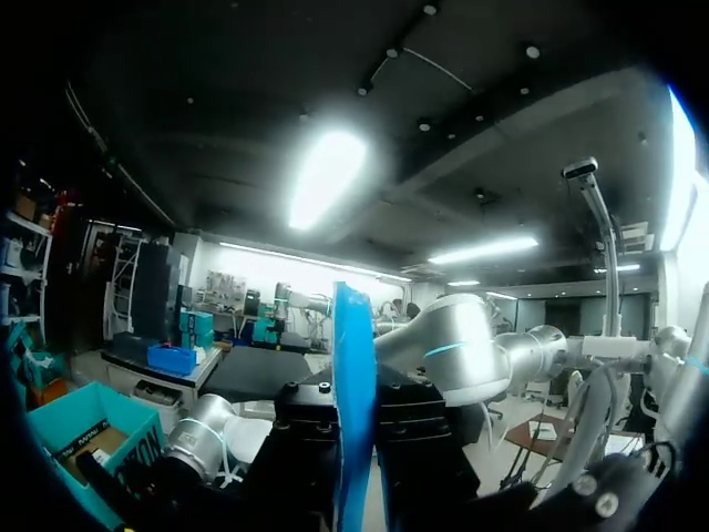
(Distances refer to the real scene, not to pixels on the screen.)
**Question:** Judging from the image, how far is point column 456, row 432 from point column 513, row 446? Round it.
**Answer:** It's about 1.1 m.

**Question:** How much farther than point column 456, row 432 is point column 189, row 195 from the camera? Round it.
**Answer:** Close to 2.0 m.

**Question:** Depth reading at point column 522, row 255? Round it.
**Answer:** I'd say 4.1 m.

**Question:** Can you tell how far point column 513, row 446 is from the camera? Round it.
**Answer:** That's 0.6 m.

**Question:** is point column 278, row 143 nearer to camera compared to point column 462, row 90
Return a boolean.
**Answer:** False

**Question:** Under 6.9 m from the camera, point column 230, row 176? Return a boolean.
**Answer:** True

